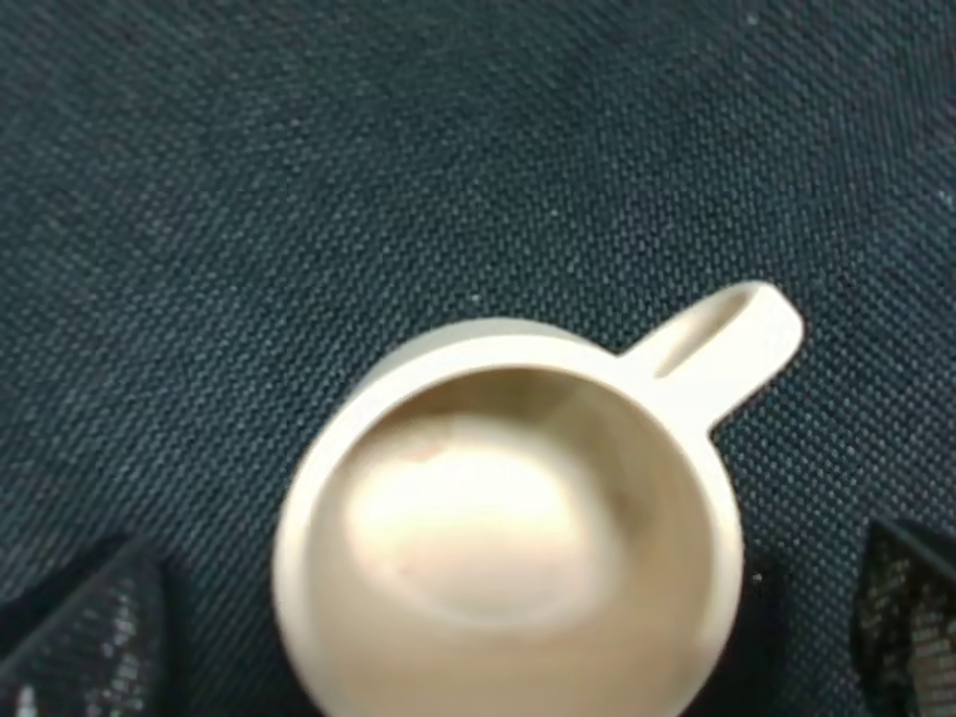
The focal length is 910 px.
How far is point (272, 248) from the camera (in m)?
0.139
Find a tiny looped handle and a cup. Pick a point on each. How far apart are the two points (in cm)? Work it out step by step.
Tiny looped handle: at (735, 339), depth ≈ 10.6 cm
Cup: at (510, 541), depth ≈ 13.6 cm
Offset across the image ≈ 3.9 cm
Depth offset = 13.6 − 10.6 = 3.0 cm
Total distance = √(offset across the image² + depth offset²) = √(3.9² + 3.0²) = 4.9 cm
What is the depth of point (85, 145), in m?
0.136
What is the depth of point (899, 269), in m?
0.140
